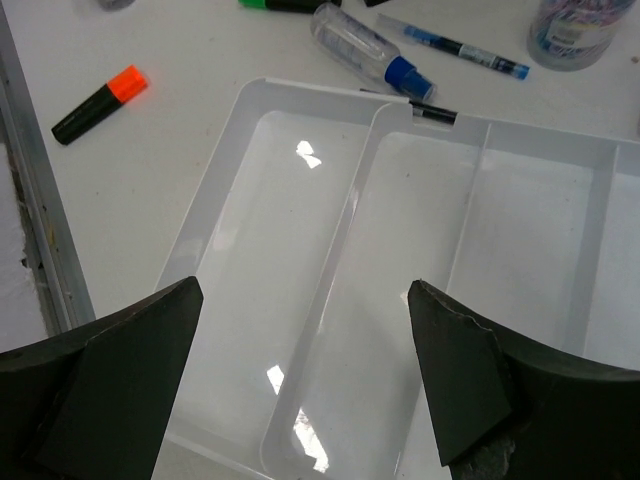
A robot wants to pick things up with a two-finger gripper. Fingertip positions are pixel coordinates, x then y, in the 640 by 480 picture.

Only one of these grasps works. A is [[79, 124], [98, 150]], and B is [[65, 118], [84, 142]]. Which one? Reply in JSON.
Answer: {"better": "B", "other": "finger_hits_object"}

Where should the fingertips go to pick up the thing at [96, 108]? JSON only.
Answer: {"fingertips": [[92, 88], [117, 128]]}

